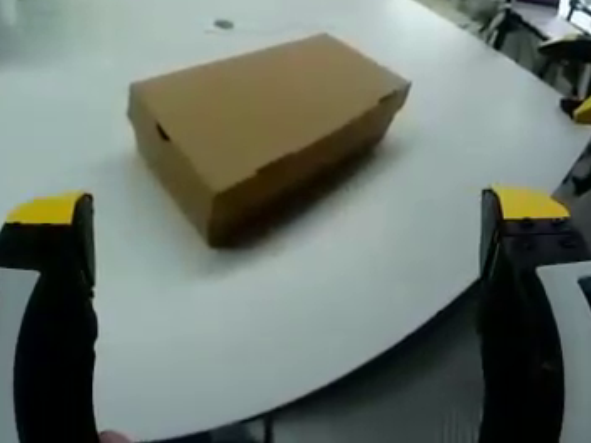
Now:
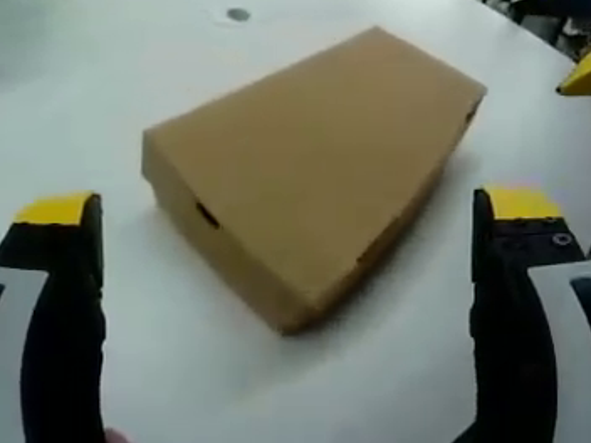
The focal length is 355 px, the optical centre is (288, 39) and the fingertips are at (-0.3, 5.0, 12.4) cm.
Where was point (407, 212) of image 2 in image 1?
[311, 156]
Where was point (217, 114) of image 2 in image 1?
[184, 77]
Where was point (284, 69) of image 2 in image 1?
[243, 54]
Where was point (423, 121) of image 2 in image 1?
[340, 97]
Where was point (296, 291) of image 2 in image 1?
[209, 179]
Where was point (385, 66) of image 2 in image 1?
[322, 59]
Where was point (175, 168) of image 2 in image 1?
[147, 104]
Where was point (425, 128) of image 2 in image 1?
[340, 101]
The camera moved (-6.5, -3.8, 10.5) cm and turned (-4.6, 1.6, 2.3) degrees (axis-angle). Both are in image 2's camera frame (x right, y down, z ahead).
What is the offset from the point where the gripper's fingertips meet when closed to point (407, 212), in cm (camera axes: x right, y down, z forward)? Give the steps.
In image 1: (311, 156)
Lens distortion: too large to triangulate
Depth by eye ~ 21.5 cm
Right of the camera ~ 8.2 cm
Down from the camera ~ 12.0 cm
From the fingertips = (right, down, depth) - fingertips = (8.2, 12.0, 21.5) - (-0.3, 5.0, 12.4) = (8.5, 7.0, 9.1) cm
Is that point where the fingertips would close? no
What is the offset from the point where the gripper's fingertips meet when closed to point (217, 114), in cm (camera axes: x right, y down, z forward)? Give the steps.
In image 1: (184, 77)
Lens distortion: small
With the camera's turn undone = (184, 77) rotated by (4.6, -1.6, -2.3) degrees = (175, 53)
Parallax in y = 53 - 114 = -61 px
Pixels from centre = 53 - 39 = 14 px
Depth = (focal length * move down - pixels from centre * move ahead) / parallax = (355 * (-3.8) - 14 * 10.5) / (-61) = (-1349 - 147) / (-61) = -1496 / (-61) = 24.5 cm
Right of the camera ~ -5.1 cm
Down from the camera ~ 5.4 cm
From the fingertips = (right, down, depth) - fingertips = (-5.1, 5.4, 24.5) - (-0.3, 5.0, 12.4) = (-4.8, 0.4, 12.1) cm
Is that point where the fingertips would close? no
